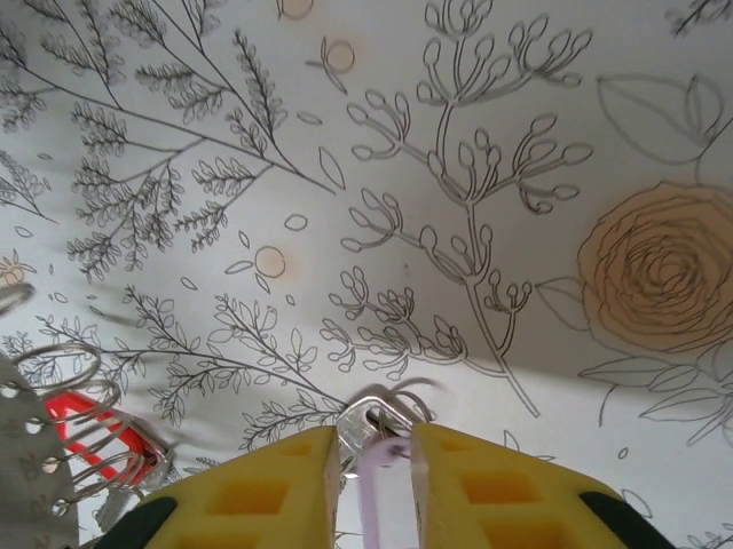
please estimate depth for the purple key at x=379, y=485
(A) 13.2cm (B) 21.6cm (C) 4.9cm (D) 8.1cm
A
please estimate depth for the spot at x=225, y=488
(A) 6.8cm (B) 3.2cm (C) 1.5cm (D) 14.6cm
A
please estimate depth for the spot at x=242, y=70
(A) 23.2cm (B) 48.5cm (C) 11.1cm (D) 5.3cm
C
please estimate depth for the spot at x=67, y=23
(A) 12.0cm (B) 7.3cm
A
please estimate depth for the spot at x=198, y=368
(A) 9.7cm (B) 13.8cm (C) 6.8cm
B
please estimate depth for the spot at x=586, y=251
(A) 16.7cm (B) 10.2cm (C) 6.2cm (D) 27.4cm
B
